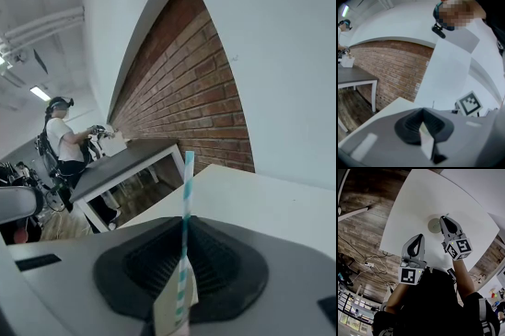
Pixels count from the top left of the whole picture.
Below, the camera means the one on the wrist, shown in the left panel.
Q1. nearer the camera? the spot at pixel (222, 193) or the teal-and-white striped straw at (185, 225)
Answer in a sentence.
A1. Between the spot at pixel (222, 193) and the teal-and-white striped straw at (185, 225), the one closer to the camera is the teal-and-white striped straw at (185, 225).

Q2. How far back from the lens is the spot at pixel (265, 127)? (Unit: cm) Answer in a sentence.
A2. Relative to the camera, the spot at pixel (265, 127) sits at a depth of 21.8 cm.

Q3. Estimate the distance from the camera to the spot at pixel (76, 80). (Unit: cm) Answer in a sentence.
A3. The estimated depth of the spot at pixel (76, 80) from the camera is 357.7 cm.

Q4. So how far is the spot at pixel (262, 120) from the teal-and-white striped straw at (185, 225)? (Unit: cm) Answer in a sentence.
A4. The spot at pixel (262, 120) and the teal-and-white striped straw at (185, 225) are 23.7 cm apart.

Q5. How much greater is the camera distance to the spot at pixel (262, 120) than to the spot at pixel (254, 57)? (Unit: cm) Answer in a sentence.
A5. The distance from the camera to the spot at pixel (262, 120) exceeds that to the spot at pixel (254, 57) by 5.8 cm.

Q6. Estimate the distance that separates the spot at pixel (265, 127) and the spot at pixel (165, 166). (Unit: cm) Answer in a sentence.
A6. Measured in 3D, the distance from the spot at pixel (265, 127) to the spot at pixel (165, 166) is 132.1 cm.

